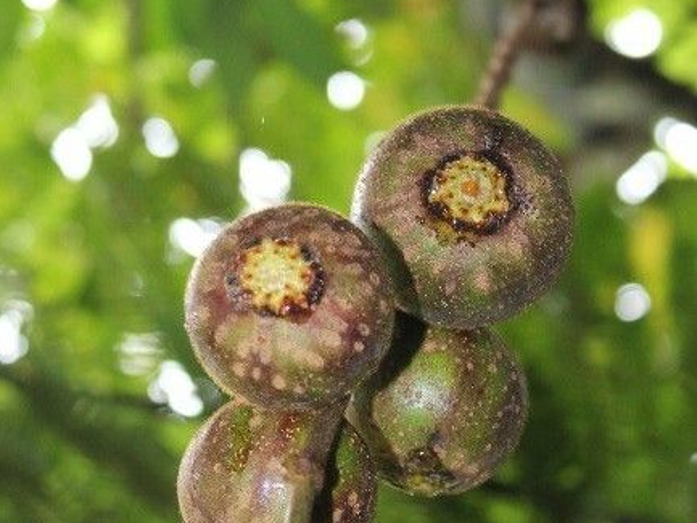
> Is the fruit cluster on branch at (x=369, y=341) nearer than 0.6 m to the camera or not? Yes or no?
Yes.
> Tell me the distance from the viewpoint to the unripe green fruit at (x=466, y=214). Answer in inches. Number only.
13.8
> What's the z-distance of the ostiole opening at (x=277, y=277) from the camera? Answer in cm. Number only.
33.2
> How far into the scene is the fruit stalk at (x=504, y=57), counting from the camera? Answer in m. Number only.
0.415
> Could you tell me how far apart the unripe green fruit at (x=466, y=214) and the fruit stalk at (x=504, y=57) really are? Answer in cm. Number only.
7.0
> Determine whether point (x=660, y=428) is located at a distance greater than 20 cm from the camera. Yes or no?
Yes.
